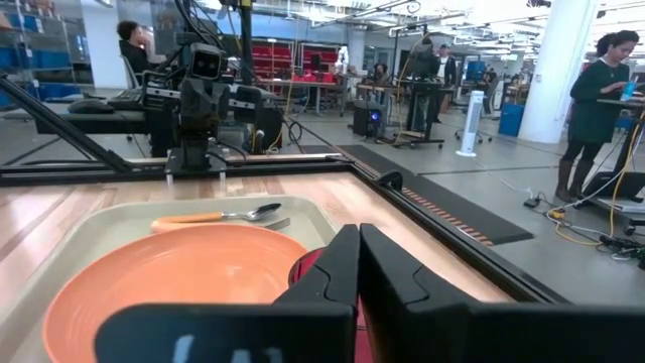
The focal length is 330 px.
Point <240, 57> and point <92, 113>: which one is nearer to the camera? The nearer one is point <92, 113>.
How far is point <472, 288> located from point <194, 83>? A rough figure will do. That's roughly 19 inches.
Okay, how far behind point <194, 83> does point <601, 114> sit? A rough figure will do. Just about 92 inches.
Work out how far point <362, 198> is from the camera's viewpoint. A rough figure will do. It's about 26 inches away.
